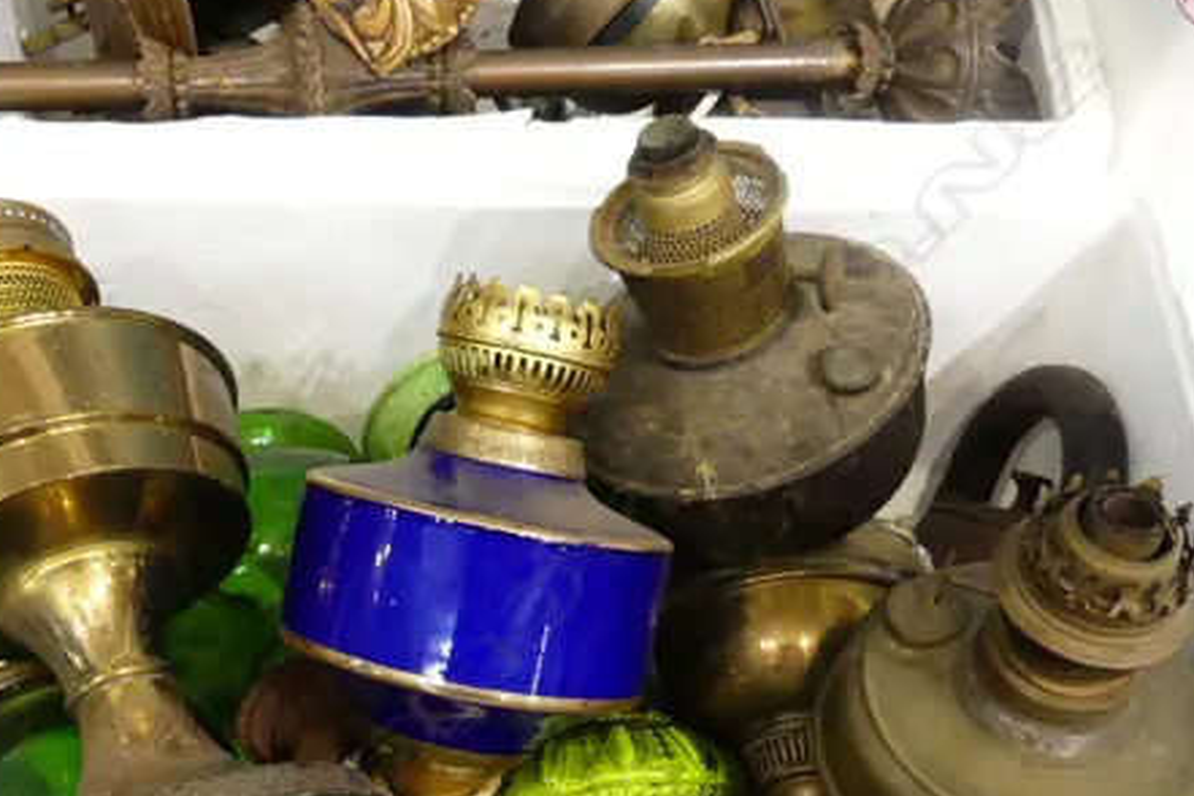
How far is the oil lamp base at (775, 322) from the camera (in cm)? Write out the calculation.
Edges: (703, 128), (703, 568)
True size ≈ 16.5 cm
Size in pixels = 568 - 128 = 440 px
Focal length ≈ 1720 px
Depth = focal length · true size / size in pixels = 1720 · 16.5 / 440 = 64.5 cm
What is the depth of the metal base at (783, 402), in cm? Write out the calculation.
Edges: (583, 419), (925, 417)
True size ≈ 13.5 cm
Size in pixels = √((925 - 583)² + (419 - 417)²) = 342 px
Depth = focal length · true size / size in pixels = 1720 · 13.5 / 342 = 67.9 cm
